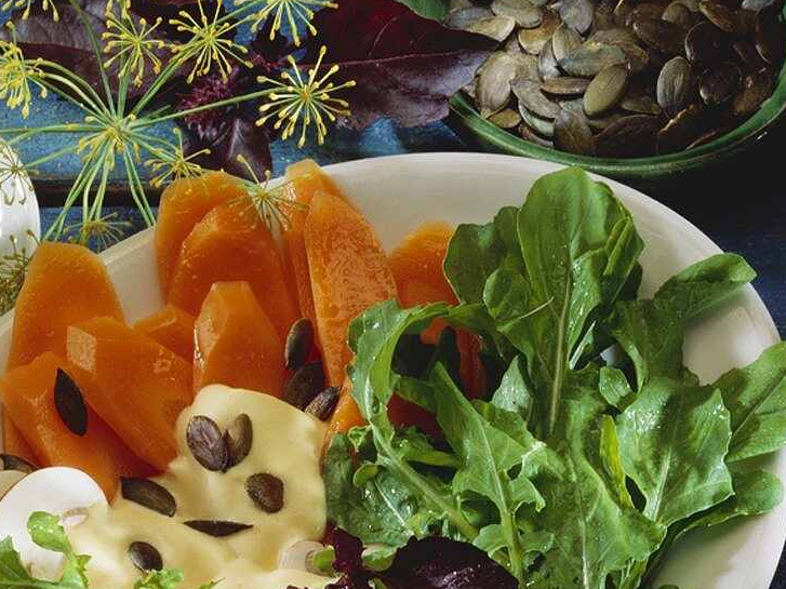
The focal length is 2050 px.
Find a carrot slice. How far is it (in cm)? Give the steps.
Position in the image: (343, 276)
Opposite edges: (343, 199), (343, 379)
Apparent span = 379 - 199 = 180 px
True span ≈ 4.4 cm
Distance from the camera = focal length * true span / apparent span = 2050 * 4.4 / 180 = 50.1 cm
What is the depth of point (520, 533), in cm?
44.4
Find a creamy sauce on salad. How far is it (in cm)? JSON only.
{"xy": [237, 585], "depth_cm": 46.2}
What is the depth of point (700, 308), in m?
0.462
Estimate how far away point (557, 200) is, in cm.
47.2
